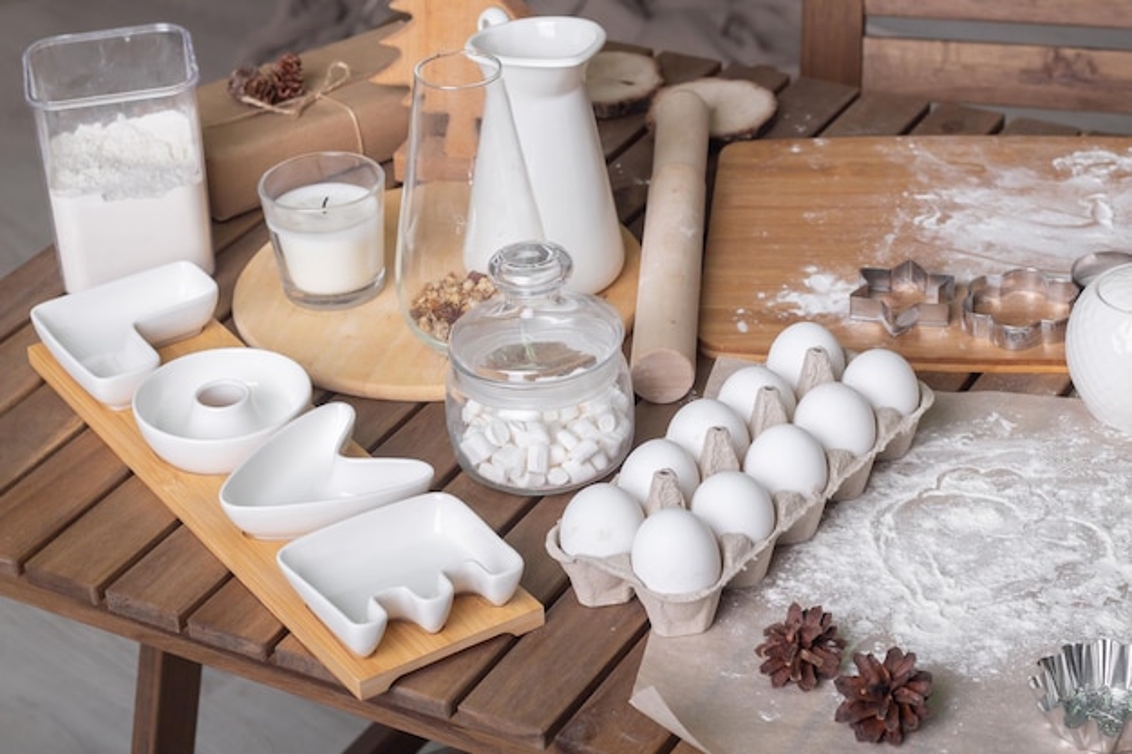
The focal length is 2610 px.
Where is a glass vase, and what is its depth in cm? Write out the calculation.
Pixel: (458, 192)
Edge pixels: (440, 351), (472, 51)
Span in the image = √((472 − 440)² + (351 − 51)²) = 302 px
Actual span ≈ 18.7 cm
Depth = focal length × actual span ÷ span in the image = 2610 × 18.7 ÷ 302 = 161.6 cm
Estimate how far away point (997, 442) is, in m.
1.531
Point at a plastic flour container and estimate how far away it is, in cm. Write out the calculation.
Pixel: (120, 150)
Edge pixels: (105, 31), (136, 272)
Span in the image = √((136 − 105)² + (272 − 31)²) = 243 px
Actual span ≈ 15.8 cm
Depth = focal length × actual span ÷ span in the image = 2610 × 15.8 ÷ 243 = 169.7 cm
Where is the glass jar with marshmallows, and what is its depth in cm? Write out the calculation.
Pixel: (537, 380)
Edge pixels: (530, 243), (545, 492)
Span in the image = √((545 − 530)² + (492 − 243)²) = 249 px
Actual span ≈ 14.4 cm
Depth = focal length × actual span ÷ span in the image = 2610 × 14.4 ÷ 249 = 150.9 cm
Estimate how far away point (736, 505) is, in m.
1.408
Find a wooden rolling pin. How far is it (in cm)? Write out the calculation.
Pixel: (680, 225)
Edge pixels: (648, 398), (709, 80)
Span in the image = √((709 − 648)² + (398 − 80)²) = 324 px
Actual span ≈ 21.1 cm
Depth = focal length × actual span ÷ span in the image = 2610 × 21.1 ÷ 324 = 170.0 cm
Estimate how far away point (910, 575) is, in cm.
143.3
